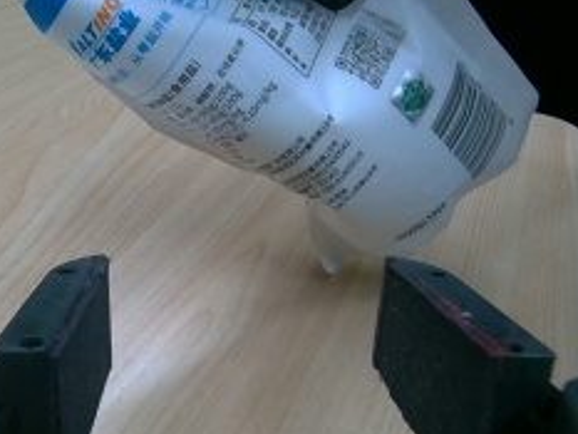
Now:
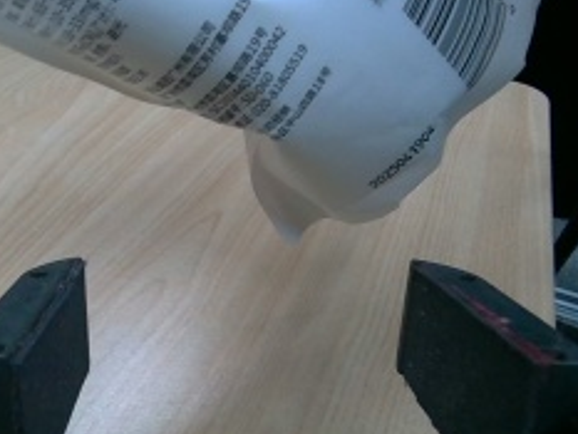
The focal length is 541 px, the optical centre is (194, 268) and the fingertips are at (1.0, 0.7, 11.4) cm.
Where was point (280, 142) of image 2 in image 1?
[337, 211]
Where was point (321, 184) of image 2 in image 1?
[362, 237]
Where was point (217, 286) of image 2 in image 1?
[263, 319]
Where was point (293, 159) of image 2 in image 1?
[345, 222]
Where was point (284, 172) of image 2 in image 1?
[337, 228]
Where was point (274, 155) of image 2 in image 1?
[331, 216]
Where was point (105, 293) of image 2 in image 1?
[156, 321]
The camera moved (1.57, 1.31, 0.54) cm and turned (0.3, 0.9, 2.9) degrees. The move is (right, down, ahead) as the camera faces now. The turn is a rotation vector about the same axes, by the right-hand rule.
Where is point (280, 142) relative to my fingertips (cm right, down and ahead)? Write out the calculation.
Match in image 1: (337, 211)
Lens distortion: small
With the camera's turn undone = (337, 211) rotated by (-0.3, -0.9, -2.9) degrees = (325, 207)
Shift in y = 207 − 142 = 65 px
Pixels from centre = 207 − 268 = -61 px
Depth = (focal length × move down − pixels from centre × move ahead) / shift = (541 × 1.31 − (-61) × 0.54) / 65 = (708.71 − (-32.94)) / 65 = 741.65 / 65 = 11.4 cm
Right of the camera = (x − centre x) × depth / focal length = (280 − 194) × 11.4 / 541 = 1.8 cm
Down from the camera = (y − centre y) × depth / focal length = (142 − 268) × 11.4 / 541 = -2.7 cm
Offset = (right, down, depth) − fingertips = (1.8, -2.7, 11.4) − (1.0, 0.7, 11.4) = (0.8, -3.4, 0.0) cm
If I closed now, would that point be between the fingertips? no
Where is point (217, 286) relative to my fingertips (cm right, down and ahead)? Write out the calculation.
Match in image 1: (263, 319)
Lens distortion: small
With the camera's turn undone = (263, 319) rotated by (-0.3, -0.9, -2.9) degrees = (257, 318)
Shift in x = 257 − 217 = 40 px
Pixels from centre = 257 − 194 = 63 px
Depth = (focal length × move right − pixels from centre × move ahead) / shift = (541 × 1.57 − 63 × 0.54) / 40 = (849.37 − 34.02) / 40 = 815.35 / 40 = 20.4 cm
Right of the camera = (x − centre x) × depth / focal length = (217 − 194) × 20.4 / 541 = 0.9 cm
Down from the camera = (y − centre y) × depth / focal length = (286 − 268) × 20.4 / 541 = 0.7 cm
Offset = (right, down, depth) − fingertips = (0.9, 0.7, 20.4) − (1.0, 0.7, 11.4) = (-0.1, 0.0, 9.0) cm
If I closed now, would that point be between the fingertips? no
